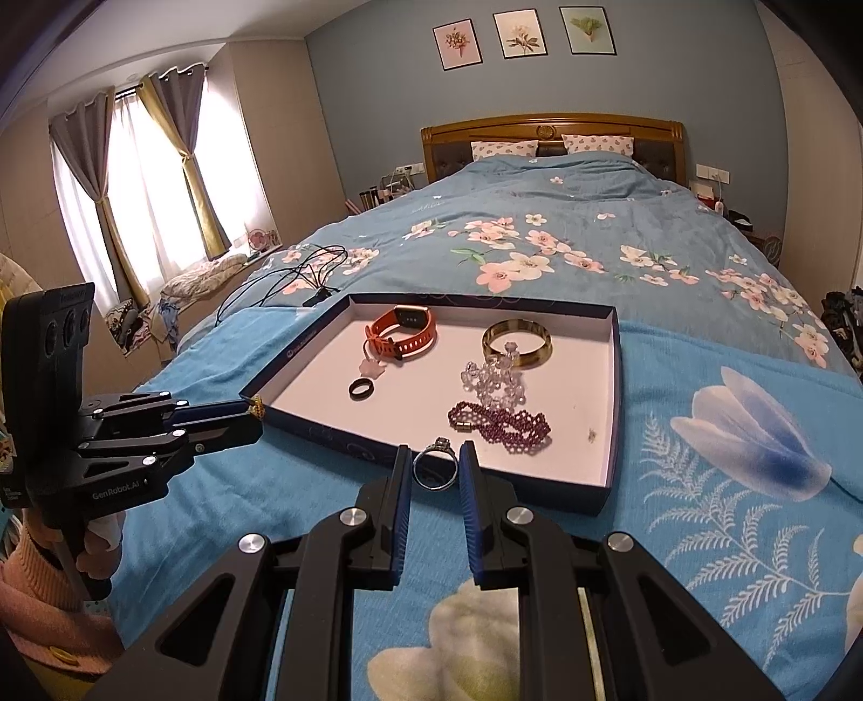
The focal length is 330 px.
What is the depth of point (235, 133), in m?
1.671
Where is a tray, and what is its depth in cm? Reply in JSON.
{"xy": [303, 383], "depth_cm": 31.0}
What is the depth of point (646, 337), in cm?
25.6
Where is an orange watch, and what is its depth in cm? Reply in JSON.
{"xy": [409, 317], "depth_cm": 33.8}
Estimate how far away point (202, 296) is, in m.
1.750
